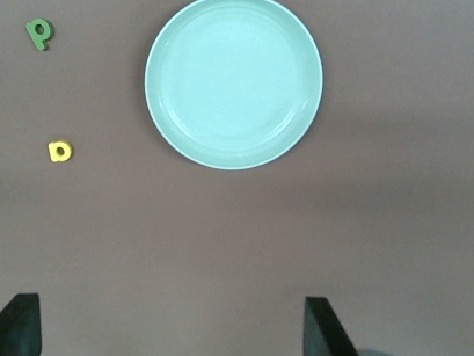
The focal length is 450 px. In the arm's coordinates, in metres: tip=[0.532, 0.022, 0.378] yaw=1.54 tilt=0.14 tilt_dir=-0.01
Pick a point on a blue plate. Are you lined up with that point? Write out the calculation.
Blue plate: at (234, 77)
Where the gripper would land: (192, 111)
Error right in the image ≈ 0.050 m
Error up in the image ≈ 0.040 m
Image right, in the arm's axes = (cos(yaw), sin(yaw)) = (cos(1.54), sin(1.54)) = (0.031, 1.000)
Image up, in the arm's axes = (-sin(yaw), cos(yaw)) = (-1.000, 0.031)
Move = error right · image right + error up · image up = 0.050 · (0.031, 1.000) + 0.040 · (-1.000, 0.031) = (-0.038, 0.051) m
New position = tip + move = (0.532, 0.022) + (-0.038, 0.051) = (0.494, 0.073) m
Distance to move = √((-0.038)² + 0.051²) = 0.064 m
Lined up (within 0.02 m)? 0.064 ≥ 0.02, so no
